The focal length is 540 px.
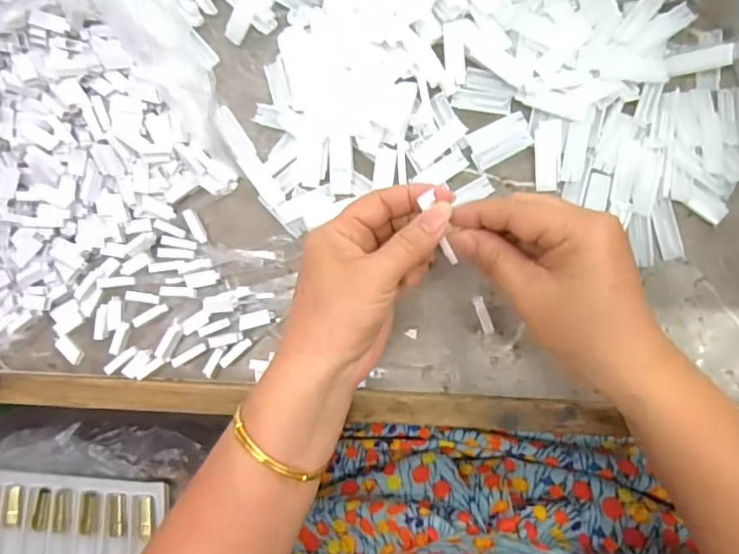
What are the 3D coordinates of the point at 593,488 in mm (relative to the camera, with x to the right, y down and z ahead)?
(161, 151, 384)

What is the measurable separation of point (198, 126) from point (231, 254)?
0.309 ft

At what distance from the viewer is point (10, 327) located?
40.1 centimetres

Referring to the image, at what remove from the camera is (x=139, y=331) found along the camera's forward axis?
39.5 centimetres

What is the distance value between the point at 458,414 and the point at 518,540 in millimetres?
85

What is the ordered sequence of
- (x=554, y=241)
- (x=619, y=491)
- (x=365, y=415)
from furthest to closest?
(x=619, y=491), (x=365, y=415), (x=554, y=241)

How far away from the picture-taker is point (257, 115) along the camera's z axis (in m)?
0.403

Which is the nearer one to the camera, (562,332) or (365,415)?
(562,332)

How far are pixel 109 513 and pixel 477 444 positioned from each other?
409 millimetres

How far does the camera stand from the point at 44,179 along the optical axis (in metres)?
0.379

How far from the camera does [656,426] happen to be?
26.1 centimetres

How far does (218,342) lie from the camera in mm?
376

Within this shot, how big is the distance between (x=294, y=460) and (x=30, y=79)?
30.6 cm

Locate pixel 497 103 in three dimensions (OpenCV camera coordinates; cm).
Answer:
(9.0, -12.2, 37.8)

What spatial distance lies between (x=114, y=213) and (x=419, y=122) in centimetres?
23.3

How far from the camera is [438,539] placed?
33.7cm

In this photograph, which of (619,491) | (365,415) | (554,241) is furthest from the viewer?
(619,491)

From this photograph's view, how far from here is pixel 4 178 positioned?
0.376 meters

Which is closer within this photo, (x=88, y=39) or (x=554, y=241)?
(x=554, y=241)

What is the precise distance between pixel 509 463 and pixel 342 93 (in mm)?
295

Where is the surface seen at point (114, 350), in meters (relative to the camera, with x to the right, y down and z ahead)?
(-0.183, 0.053, 0.390)

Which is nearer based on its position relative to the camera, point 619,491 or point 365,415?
point 365,415

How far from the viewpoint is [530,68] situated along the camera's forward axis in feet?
1.198
